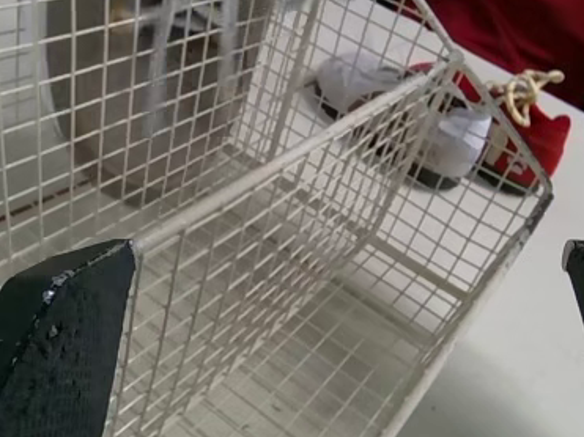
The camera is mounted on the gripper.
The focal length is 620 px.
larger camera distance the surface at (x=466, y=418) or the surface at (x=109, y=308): the surface at (x=466, y=418)
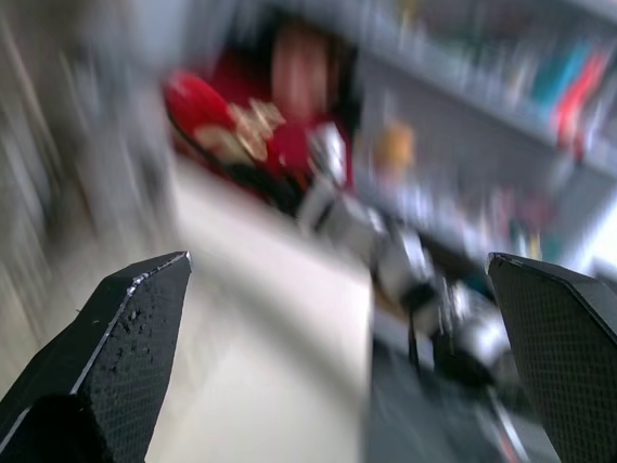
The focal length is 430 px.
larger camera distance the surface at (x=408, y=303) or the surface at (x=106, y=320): the surface at (x=408, y=303)
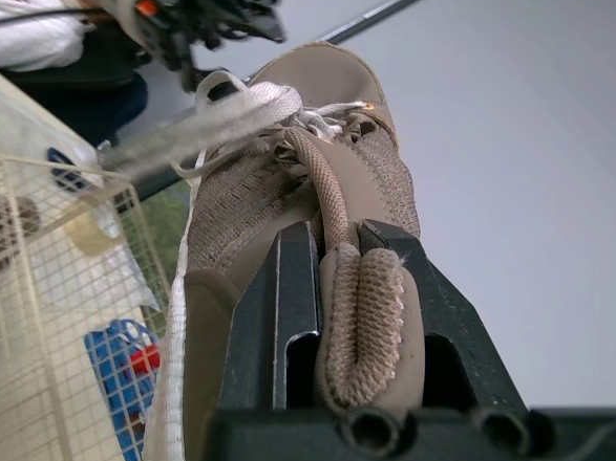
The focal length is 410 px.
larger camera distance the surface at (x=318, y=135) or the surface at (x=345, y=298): the surface at (x=318, y=135)
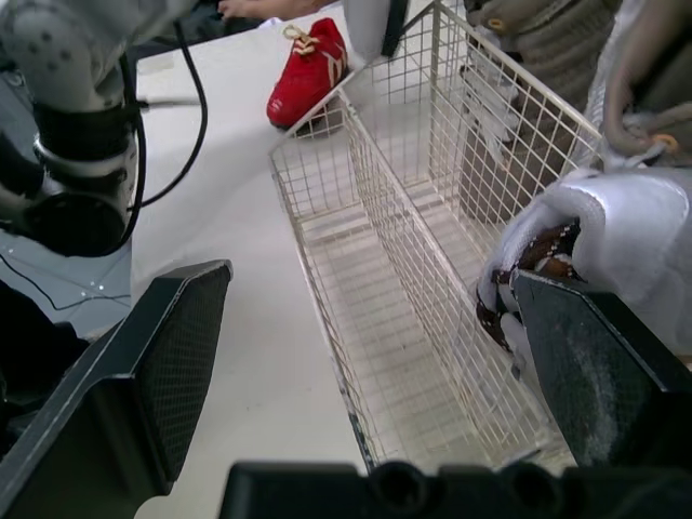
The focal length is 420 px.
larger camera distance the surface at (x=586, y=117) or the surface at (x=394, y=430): the surface at (x=394, y=430)
